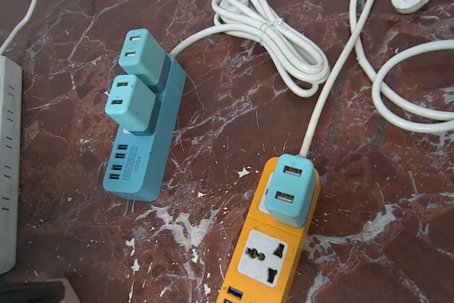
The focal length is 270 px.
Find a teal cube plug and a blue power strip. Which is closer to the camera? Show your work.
Teal cube plug: pixel (131, 104), depth: about 25.4 cm
Blue power strip: pixel (139, 153), depth: about 28.7 cm
Depths: 25.4 < 28.7
Closer to the camera: teal cube plug
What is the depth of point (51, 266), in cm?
30.8
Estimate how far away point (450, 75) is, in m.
0.26
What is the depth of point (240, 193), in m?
0.28
